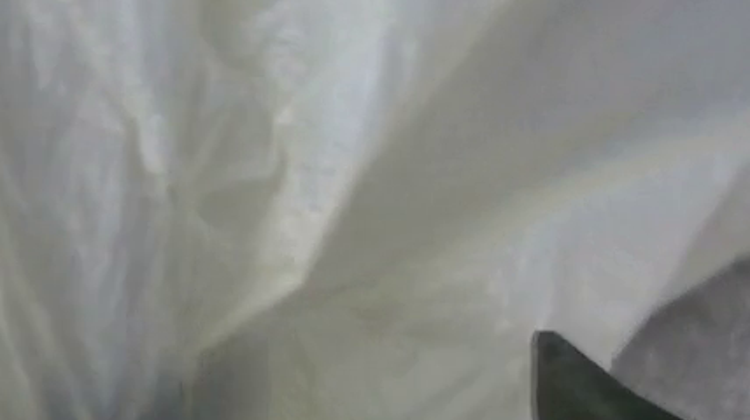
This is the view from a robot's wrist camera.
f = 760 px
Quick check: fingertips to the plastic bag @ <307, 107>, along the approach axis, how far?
11.3 cm

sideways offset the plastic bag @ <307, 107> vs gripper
left by 2.7 cm

